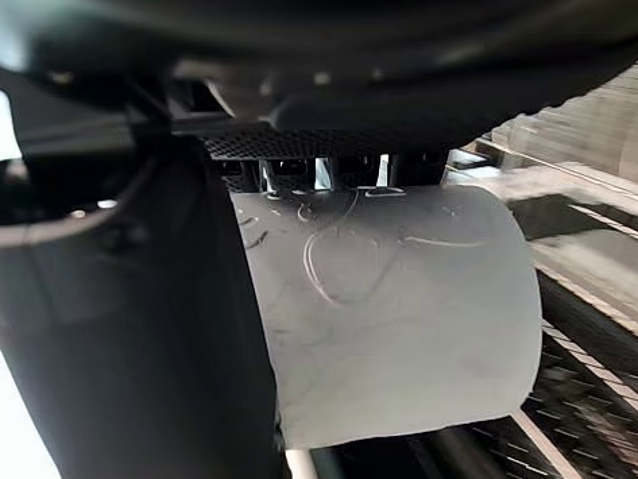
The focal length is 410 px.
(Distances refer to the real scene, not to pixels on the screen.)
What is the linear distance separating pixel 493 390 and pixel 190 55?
0.280ft

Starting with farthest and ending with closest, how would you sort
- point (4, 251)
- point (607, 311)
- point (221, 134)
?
point (607, 311) > point (221, 134) > point (4, 251)

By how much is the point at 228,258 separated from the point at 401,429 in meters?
0.058

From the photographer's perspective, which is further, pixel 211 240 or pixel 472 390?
pixel 472 390

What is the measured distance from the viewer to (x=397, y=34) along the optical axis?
4.7cm

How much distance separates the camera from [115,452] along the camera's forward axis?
0.172 feet

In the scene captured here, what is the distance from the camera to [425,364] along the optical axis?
8.5 cm

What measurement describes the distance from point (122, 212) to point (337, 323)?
0.163 feet

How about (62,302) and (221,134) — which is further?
(221,134)

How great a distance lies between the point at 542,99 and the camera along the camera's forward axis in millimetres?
58

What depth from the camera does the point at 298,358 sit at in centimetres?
8.1

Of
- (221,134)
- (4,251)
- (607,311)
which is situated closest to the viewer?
(4,251)

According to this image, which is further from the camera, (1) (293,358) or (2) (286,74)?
(1) (293,358)

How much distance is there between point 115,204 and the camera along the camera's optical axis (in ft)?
0.149

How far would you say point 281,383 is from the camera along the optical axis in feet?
0.260

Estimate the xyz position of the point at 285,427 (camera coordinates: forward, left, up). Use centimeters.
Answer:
(8.1, 0.7, -3.9)

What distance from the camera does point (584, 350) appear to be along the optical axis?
40.1 cm

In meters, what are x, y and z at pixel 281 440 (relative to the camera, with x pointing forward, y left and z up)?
(0.078, 0.008, -0.040)

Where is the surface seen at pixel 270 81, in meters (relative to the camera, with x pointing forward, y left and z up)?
(0.052, 0.006, 0.019)

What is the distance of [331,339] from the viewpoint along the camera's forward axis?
0.082 m

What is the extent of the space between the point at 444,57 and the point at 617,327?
485 millimetres

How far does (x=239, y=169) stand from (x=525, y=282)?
7.3cm

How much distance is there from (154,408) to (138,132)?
35 mm
